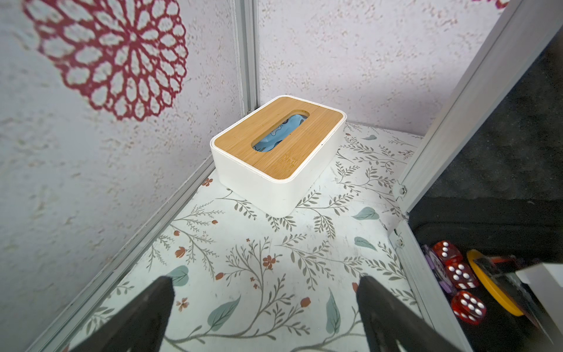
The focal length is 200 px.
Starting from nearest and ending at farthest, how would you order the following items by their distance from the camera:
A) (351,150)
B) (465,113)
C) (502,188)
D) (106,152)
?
(465,113) < (502,188) < (106,152) < (351,150)

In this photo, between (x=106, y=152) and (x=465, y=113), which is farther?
(x=106, y=152)

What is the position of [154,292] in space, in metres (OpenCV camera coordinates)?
(-0.048, 0.045, 0.080)

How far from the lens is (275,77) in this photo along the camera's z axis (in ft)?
1.432

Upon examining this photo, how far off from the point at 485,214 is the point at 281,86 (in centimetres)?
38.2

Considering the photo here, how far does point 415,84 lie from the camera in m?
0.340

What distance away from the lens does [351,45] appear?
34.5 centimetres

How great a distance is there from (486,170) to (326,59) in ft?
0.979

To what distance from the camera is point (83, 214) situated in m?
0.224

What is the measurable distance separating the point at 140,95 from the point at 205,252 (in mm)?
202

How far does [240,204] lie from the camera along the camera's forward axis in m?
0.253

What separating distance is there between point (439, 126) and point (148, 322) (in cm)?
21.9

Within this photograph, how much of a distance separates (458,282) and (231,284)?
20.2 cm

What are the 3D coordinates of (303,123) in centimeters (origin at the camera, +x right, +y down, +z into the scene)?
(4.4, -6.6, 26.9)

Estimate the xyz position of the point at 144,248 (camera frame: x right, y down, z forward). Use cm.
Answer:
(-14.0, 7.7, 21.9)

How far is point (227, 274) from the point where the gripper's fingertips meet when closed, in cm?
11.5

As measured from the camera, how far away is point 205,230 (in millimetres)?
229

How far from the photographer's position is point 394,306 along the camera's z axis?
0.072 metres

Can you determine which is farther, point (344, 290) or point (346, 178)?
point (346, 178)

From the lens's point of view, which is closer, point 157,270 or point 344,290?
point 344,290

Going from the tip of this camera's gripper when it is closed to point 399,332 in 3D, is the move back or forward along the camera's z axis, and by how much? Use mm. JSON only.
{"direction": "back", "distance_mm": 28}

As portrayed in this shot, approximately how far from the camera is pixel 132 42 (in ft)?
0.755

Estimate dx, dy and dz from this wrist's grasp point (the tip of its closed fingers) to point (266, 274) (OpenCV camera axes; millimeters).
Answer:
(-5, 41, 97)

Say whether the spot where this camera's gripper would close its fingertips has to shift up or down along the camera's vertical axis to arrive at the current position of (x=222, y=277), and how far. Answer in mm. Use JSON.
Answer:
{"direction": "down", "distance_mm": 44}

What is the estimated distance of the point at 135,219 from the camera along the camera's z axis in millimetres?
265

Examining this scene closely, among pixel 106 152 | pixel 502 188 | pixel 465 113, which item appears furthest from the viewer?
pixel 106 152

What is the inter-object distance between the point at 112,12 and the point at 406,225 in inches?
14.13
